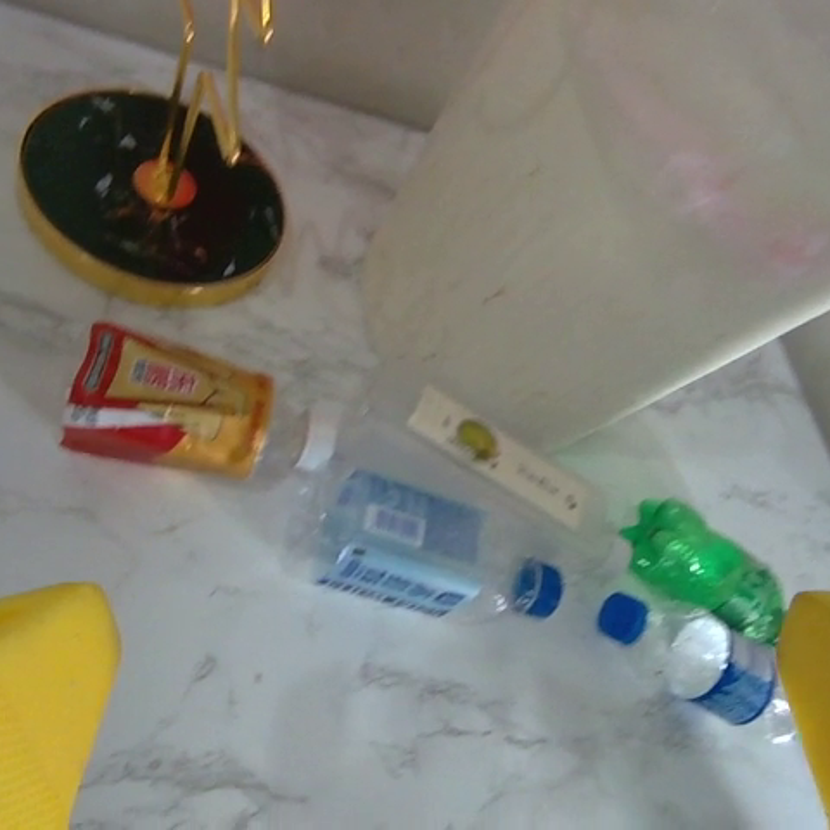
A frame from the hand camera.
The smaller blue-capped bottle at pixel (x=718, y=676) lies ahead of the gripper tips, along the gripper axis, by 219 millimeters.
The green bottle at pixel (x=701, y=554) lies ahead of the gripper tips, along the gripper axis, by 284 millimeters.
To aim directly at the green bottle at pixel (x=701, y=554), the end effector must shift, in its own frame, down.
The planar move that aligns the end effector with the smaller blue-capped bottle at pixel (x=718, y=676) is 169 millimeters right and 279 millimeters down.
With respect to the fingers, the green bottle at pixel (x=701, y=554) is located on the right.
